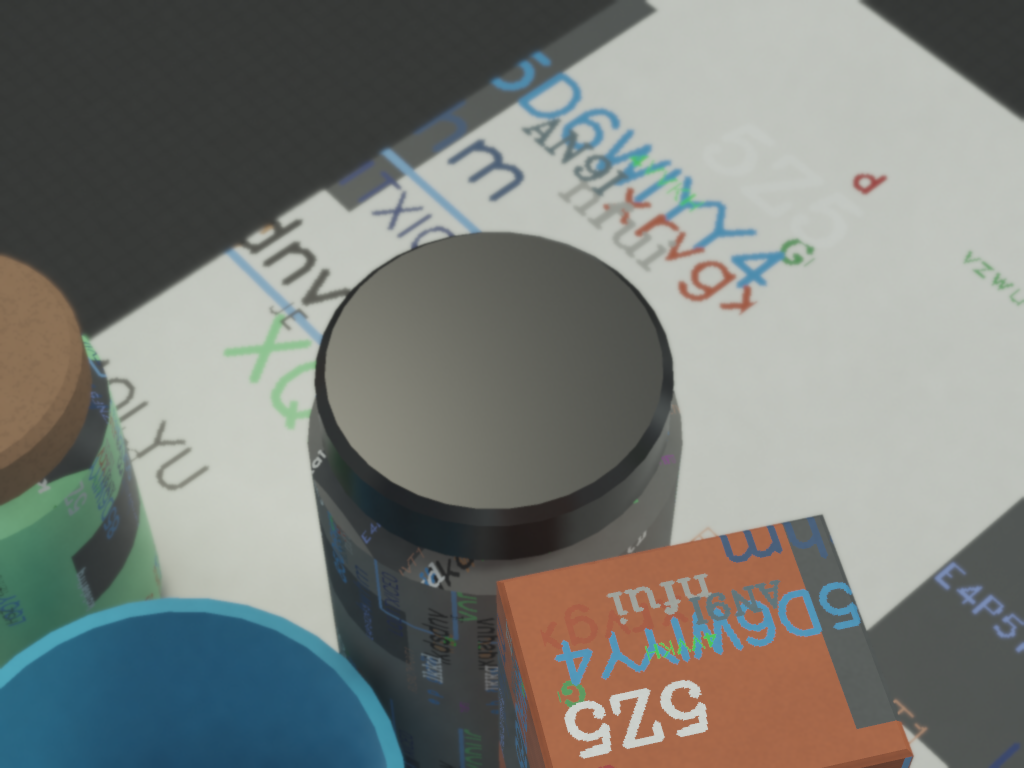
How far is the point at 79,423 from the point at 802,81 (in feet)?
0.848

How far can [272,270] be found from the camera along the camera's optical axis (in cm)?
53.7

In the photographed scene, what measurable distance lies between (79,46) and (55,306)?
1080mm

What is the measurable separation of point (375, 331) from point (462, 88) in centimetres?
108.9

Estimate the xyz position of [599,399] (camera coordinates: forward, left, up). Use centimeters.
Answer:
(33.7, -1.4, -0.3)

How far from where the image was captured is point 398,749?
0.365 m

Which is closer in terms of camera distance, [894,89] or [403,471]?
[403,471]

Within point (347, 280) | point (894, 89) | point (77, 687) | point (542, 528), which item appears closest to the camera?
point (542, 528)

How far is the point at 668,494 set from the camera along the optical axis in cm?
35.0

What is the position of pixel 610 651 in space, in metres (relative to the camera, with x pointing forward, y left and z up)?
(0.256, -0.012, -0.034)

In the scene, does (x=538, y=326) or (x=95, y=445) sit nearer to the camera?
(x=538, y=326)

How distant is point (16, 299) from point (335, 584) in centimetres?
9.2

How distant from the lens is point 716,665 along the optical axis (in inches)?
10.03

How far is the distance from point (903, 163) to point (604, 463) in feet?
0.843

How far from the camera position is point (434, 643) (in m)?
0.357

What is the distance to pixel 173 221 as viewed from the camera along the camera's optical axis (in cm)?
134.9

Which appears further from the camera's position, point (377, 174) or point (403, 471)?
point (377, 174)

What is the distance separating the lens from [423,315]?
1.139ft

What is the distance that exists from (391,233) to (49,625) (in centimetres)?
16.0

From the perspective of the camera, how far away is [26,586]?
0.414 metres

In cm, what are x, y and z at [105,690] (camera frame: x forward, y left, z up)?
(39.9, 8.0, -6.0)

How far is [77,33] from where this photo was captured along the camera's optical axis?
1448mm

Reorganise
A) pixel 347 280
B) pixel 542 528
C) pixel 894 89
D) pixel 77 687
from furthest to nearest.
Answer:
pixel 894 89 → pixel 347 280 → pixel 77 687 → pixel 542 528
